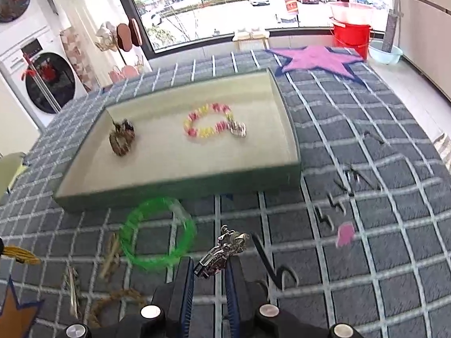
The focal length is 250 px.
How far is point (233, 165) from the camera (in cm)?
26.6
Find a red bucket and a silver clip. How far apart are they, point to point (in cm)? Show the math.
Red bucket: pixel (348, 35), depth ≈ 124.3 cm
Silver clip: pixel (232, 243), depth ≈ 13.4 cm
Offset across the image ≈ 158.3 cm
Depth offset = 124.3 − 13.4 = 110.9 cm
Distance = √(offset across the image² + depth offset²) = √(158.3² + 110.9²) = 193.3 cm
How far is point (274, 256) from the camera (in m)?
0.196
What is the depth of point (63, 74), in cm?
148.4
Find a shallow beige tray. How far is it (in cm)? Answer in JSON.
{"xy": [168, 163], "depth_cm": 29.4}
